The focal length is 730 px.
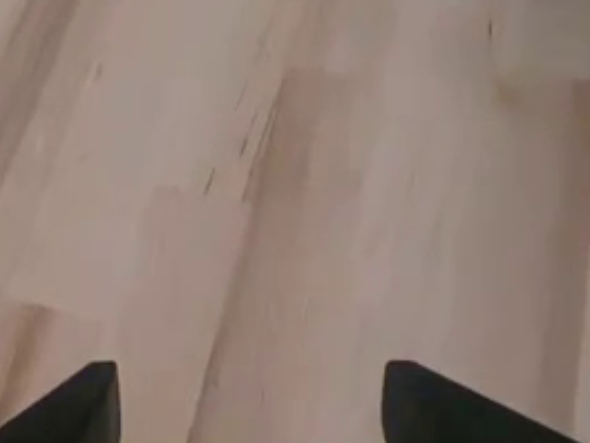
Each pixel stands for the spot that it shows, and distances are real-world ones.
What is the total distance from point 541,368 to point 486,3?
0.177 metres

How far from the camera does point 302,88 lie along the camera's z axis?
13.59 inches

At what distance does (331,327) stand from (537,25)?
17.8 centimetres

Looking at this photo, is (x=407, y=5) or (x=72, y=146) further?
(x=407, y=5)

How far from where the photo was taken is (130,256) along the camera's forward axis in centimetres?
30.6

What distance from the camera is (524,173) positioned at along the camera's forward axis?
330 millimetres

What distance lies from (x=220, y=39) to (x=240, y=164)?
0.229 feet

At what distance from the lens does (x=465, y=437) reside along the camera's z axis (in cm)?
8.3

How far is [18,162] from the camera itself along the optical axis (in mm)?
323

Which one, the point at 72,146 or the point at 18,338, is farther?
the point at 72,146

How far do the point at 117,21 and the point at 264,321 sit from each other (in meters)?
0.172

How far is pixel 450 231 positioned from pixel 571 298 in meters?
0.054

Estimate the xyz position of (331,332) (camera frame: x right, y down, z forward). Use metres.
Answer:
(0.014, 0.045, 0.296)

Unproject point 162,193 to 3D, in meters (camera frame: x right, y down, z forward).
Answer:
(-0.060, -0.012, 0.320)

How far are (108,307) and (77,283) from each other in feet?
0.060

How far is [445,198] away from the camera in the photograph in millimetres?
323

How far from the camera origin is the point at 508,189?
0.327 metres

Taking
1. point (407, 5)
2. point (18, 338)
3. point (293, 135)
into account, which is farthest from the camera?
point (407, 5)

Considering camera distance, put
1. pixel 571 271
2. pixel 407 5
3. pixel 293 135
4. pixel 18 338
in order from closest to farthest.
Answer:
pixel 18 338, pixel 571 271, pixel 293 135, pixel 407 5

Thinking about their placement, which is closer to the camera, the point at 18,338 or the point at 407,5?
the point at 18,338

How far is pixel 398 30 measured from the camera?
36.1 centimetres

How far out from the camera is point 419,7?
36.7 centimetres

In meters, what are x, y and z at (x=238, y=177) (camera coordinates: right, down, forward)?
(-0.027, -0.019, 0.324)
